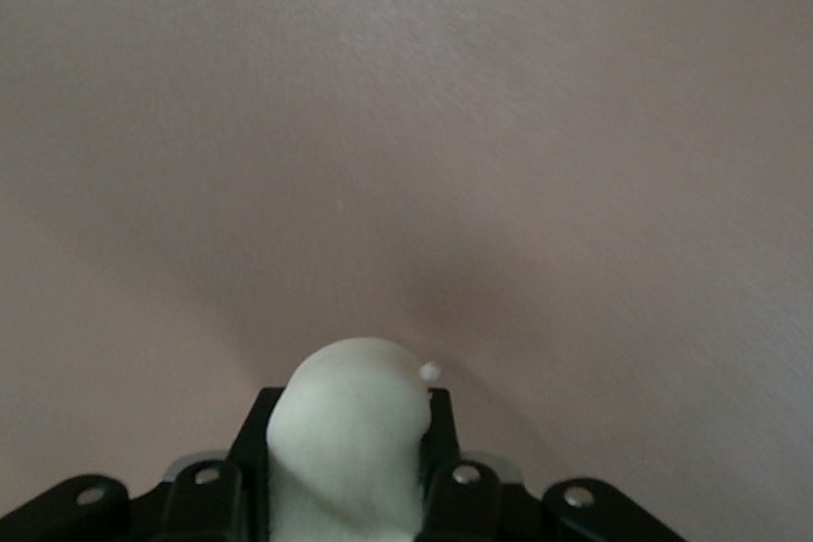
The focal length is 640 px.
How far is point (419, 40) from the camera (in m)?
0.17
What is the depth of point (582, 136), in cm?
16.7
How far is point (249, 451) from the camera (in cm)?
12.9
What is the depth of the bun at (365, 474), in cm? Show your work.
Real size ≈ 3.0 cm
Endpoints: (272, 462), (422, 482)
Apparent size = √((422 - 272)² + (482 - 462)²) = 151 px
Distance = focal length · real size / apparent size = 640 · 3.0 / 151 = 12.7 cm
